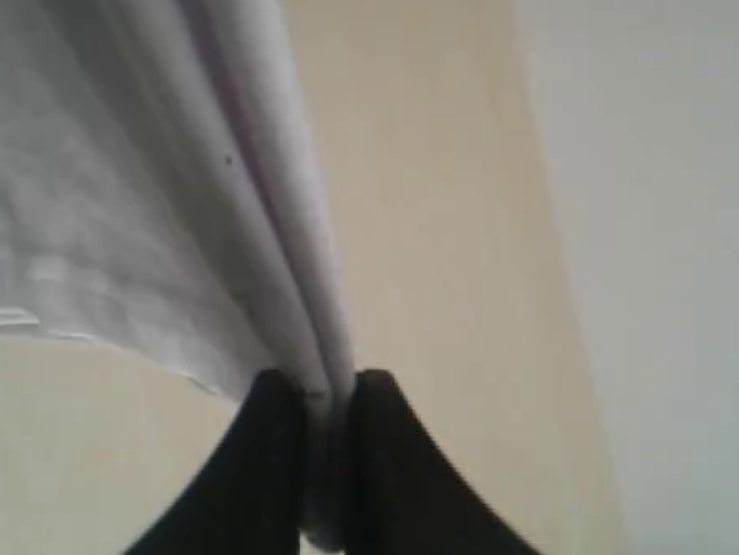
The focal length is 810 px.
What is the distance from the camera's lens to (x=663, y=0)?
491 mm

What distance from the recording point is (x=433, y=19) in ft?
1.837

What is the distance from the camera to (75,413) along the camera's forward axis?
16.87 inches

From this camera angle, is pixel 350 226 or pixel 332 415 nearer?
pixel 332 415

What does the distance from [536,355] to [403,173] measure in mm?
195

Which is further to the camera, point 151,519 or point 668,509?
point 668,509

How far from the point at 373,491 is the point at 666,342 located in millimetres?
559

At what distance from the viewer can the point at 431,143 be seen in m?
0.570

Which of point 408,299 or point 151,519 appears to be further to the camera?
point 408,299

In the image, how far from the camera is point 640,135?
0.545 meters

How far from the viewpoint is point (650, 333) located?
0.613 meters

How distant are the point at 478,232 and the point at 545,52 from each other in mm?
137

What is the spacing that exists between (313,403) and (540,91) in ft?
1.748

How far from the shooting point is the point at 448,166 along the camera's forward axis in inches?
22.86

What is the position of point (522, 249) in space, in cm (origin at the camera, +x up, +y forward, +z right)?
(2.2, 63.6, 11.7)

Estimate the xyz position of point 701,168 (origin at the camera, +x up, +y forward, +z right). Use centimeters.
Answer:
(6.9, 51.9, 20.5)

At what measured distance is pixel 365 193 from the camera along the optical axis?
53.6 cm

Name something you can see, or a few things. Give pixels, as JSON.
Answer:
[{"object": "shirt", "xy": [125, 88]}]
